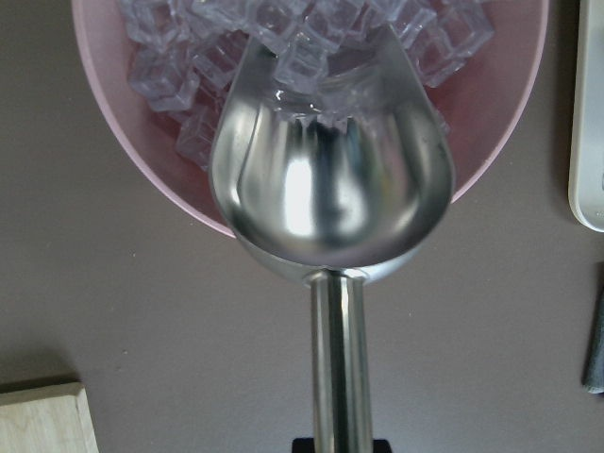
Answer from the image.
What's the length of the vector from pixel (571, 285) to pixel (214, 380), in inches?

roughly 11.3 in

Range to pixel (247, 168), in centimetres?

roughly 14.4 cm

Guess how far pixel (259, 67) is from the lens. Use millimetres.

roughly 178 mm

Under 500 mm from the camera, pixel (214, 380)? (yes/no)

yes

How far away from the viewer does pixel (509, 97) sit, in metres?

roughly 0.216 m

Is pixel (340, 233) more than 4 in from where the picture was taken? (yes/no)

yes

